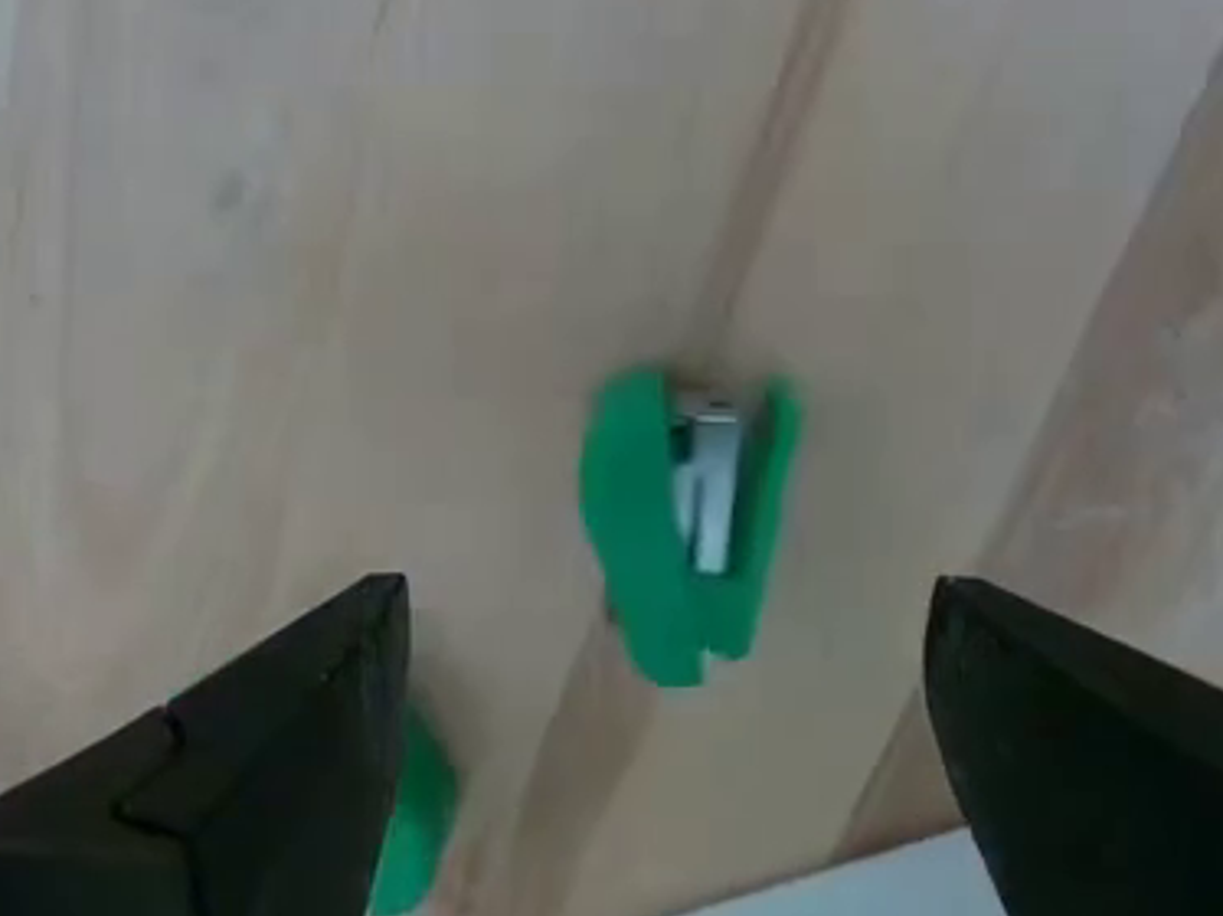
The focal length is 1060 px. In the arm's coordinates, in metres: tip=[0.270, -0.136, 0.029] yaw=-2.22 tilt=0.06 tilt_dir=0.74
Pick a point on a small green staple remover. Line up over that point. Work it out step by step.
Small green staple remover: pixel (688, 518)
Where the gripper would land: (654, 509)
Offset right in the image ≈ 0.004 m
Offset up in the image ≈ -0.002 m
Image right, in the arm's axes = (cos(yaw), sin(yaw)) = (cos(-2.22), sin(-2.22)) = (-0.605, -0.797)
Image up, in the arm's axes = (-sin(yaw), cos(yaw)) = (0.797, -0.605)
Move = offset right * image right + offset up * image up = 0.004 * (-0.605, -0.797) + (-0.002) * (0.797, -0.605) = (-0.004, -0.002) m
New position = tip + move = (0.270, -0.136) + (-0.004, -0.002) = (0.266, -0.138) m
Length of the move = sqrt((-0.004)^2 + (-0.002)^2) = 0.004 m
Lined up to begin with (within 0.02 m)? 0.004 < 0.02, so yes
